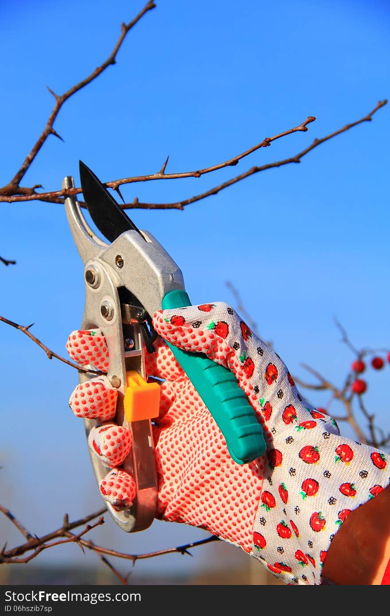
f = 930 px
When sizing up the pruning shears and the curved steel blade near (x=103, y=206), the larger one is the pruning shears.
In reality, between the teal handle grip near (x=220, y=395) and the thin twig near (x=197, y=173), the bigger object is the thin twig.
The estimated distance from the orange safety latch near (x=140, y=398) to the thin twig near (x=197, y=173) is 12.7 cm.
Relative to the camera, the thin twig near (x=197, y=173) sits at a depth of 51.3 cm.
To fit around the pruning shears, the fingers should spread 6.9 cm.
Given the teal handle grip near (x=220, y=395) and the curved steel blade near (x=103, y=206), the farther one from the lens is the curved steel blade.
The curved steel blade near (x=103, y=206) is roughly 1.6 cm across.
